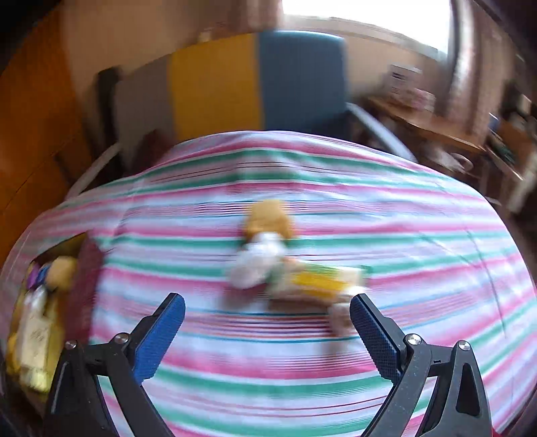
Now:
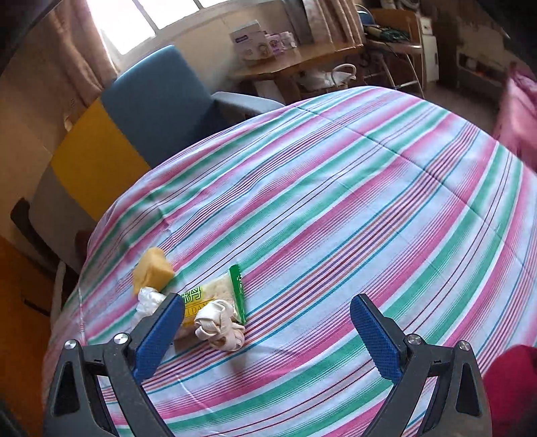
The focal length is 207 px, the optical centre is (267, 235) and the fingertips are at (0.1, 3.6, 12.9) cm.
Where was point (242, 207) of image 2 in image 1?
[376, 224]
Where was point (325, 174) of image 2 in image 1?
[438, 242]
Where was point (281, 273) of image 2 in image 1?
[394, 293]
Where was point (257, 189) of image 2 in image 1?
[391, 218]
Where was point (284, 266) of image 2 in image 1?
[397, 288]
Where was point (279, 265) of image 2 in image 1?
[394, 285]
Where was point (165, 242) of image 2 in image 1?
[291, 202]
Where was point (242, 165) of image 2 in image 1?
[381, 190]
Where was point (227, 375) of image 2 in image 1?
[314, 355]
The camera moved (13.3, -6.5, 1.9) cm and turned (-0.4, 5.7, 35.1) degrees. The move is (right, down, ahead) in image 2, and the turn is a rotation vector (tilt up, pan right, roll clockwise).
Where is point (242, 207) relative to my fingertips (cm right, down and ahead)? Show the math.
In image 1: (376, 224)
Lens distortion: too large to triangulate
Depth ≈ 27.8 cm
Right of the camera = (x - centre x) · depth / focal length = (242 - 267) · 27.8 / 207 = -3.4 cm
Down from the camera = (y - centre y) · depth / focal length = (207 - 235) · 27.8 / 207 = -3.8 cm
Offset = (right, down, depth) - fingertips = (-3.4, -3.8, 27.8) - (0.1, 3.6, 12.9) = (-3.5, -7.4, 14.9) cm
Between the fingers? no
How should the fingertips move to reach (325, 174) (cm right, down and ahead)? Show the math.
In image 1: (438, 242)
Lens distortion: too large to triangulate
Depth ≈ 25.4 cm
Right of the camera ≈ 7.5 cm
Down from the camera ≈ -7.9 cm
Offset = (right, down, depth) - fingertips = (7.5, -7.9, 25.4) - (0.1, 3.6, 12.9) = (7.4, -11.5, 12.5) cm
Between the fingers? no
